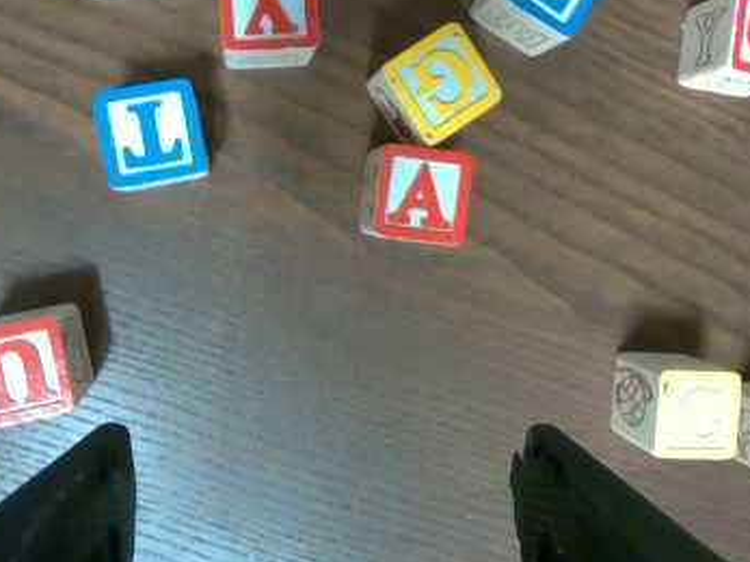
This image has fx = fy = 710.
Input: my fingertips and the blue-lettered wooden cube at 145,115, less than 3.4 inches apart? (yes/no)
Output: no
